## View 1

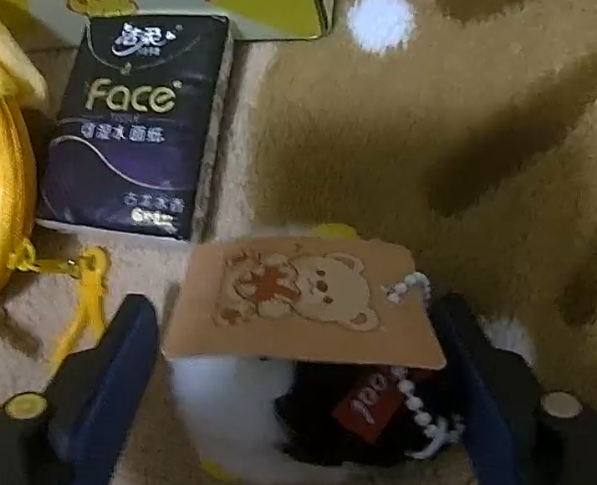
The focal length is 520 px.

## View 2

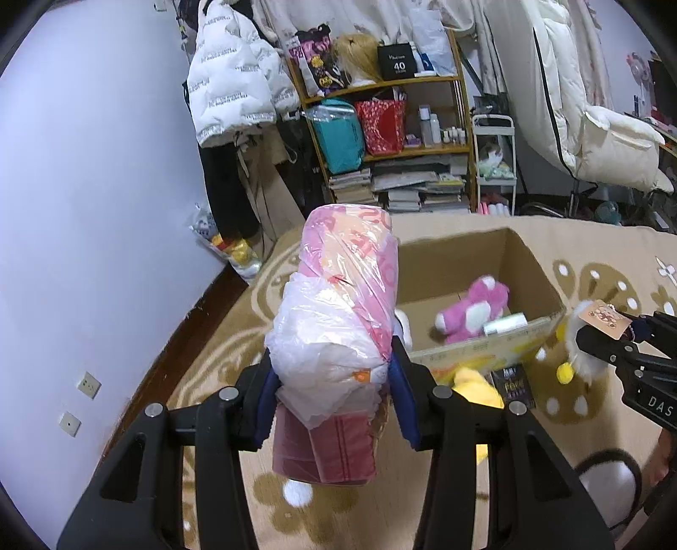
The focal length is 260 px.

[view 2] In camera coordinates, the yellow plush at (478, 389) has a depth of 8.2 inches.
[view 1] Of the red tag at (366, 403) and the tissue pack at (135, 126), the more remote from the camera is the tissue pack.
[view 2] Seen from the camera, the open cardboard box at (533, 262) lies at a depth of 9.3 inches.
